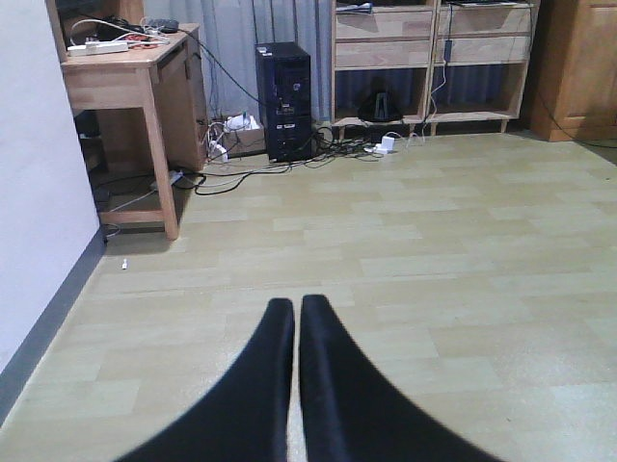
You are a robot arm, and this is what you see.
measured depth of the point at (238, 257)	184 centimetres
measured distance the point at (438, 48) to the point at (174, 374)	232 centimetres
the point at (438, 48) or the point at (27, 423) farther away	The point at (438, 48)
the point at (279, 305) or the point at (19, 437) in front	The point at (279, 305)
Euclidean the point at (279, 305)–the point at (238, 257)	175 centimetres
depth of the point at (174, 374)	132 centimetres
